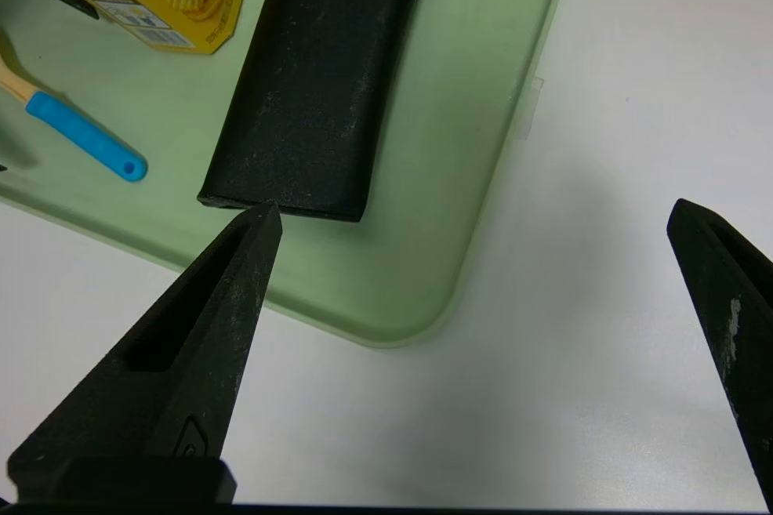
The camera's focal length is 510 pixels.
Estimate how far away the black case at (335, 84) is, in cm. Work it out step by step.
Physical span ≈ 6.5 cm
Opposite edges: (246, 61), (386, 97)
Span in pixels = √((386 − 246)² + (97 − 61)²) = 145 px
Depth = focal length × physical span / span in pixels = 510 × 6.5 / 145 = 22.9 cm
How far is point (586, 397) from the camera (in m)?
0.21
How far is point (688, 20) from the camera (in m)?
0.23
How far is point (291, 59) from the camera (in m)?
0.22
